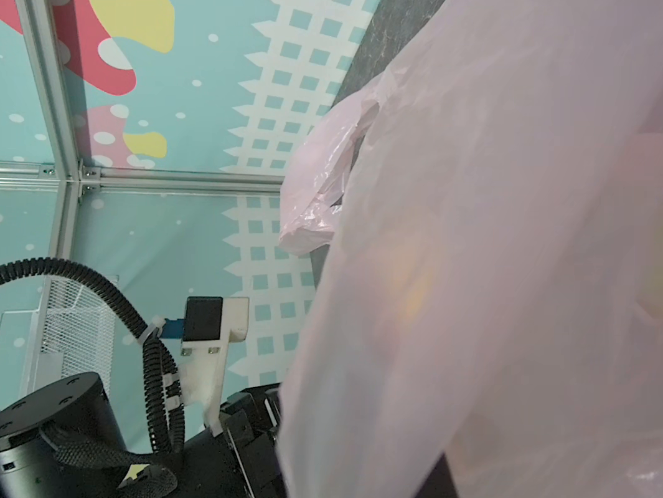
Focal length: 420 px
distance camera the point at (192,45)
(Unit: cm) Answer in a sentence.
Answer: Relative to the camera, the point at (192,45) sits at a depth of 66.0 cm.
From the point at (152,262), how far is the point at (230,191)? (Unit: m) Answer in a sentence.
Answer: The straight-line distance between the point at (152,262) and the point at (230,191) is 0.205 m.
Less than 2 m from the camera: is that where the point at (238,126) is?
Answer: Yes.
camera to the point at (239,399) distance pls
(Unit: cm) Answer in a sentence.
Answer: In this image, the depth of the point at (239,399) is roughly 34.9 cm.
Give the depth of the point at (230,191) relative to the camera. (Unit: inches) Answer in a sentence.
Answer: In this image, the depth of the point at (230,191) is roughly 38.2 in.
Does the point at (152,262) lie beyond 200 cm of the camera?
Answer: No.
